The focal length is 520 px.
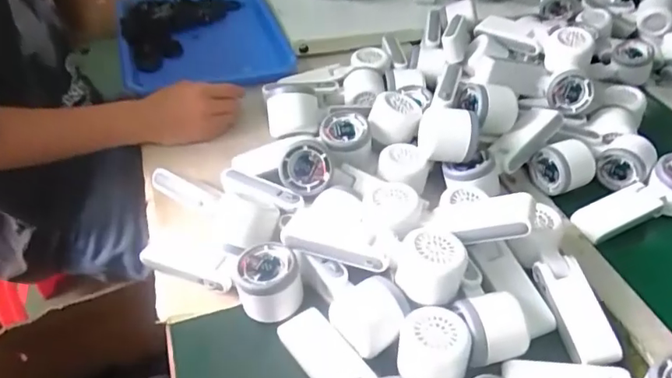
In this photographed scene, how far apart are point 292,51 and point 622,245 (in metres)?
0.603

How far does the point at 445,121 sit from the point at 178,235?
0.319 metres

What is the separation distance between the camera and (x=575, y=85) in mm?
660

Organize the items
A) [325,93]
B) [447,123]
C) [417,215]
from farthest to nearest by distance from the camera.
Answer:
[325,93]
[447,123]
[417,215]

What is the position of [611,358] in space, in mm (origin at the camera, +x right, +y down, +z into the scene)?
(243, 150, 450)

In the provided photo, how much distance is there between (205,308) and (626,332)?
1.331 ft

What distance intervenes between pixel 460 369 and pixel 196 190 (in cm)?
33.1

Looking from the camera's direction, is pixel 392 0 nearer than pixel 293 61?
No

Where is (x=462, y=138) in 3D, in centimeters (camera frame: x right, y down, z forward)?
(13.8, -5.5, 56.1)

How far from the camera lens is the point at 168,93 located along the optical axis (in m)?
0.703

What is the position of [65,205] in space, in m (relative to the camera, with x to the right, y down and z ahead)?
(-0.366, 0.023, 0.721)

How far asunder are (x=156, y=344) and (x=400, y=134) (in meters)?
0.766

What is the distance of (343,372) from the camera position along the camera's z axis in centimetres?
43.2

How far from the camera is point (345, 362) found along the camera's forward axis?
1.441 ft

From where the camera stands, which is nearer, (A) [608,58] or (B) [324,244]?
(B) [324,244]

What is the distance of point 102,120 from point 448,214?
44.9 centimetres

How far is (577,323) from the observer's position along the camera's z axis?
471 millimetres

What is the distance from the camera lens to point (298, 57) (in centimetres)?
91.2

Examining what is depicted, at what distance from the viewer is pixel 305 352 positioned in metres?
0.456

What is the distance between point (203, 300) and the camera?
0.516m

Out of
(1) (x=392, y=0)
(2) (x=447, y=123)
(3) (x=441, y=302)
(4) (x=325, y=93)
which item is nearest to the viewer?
(3) (x=441, y=302)

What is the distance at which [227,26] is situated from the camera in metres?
1.023

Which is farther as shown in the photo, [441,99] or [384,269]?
[441,99]
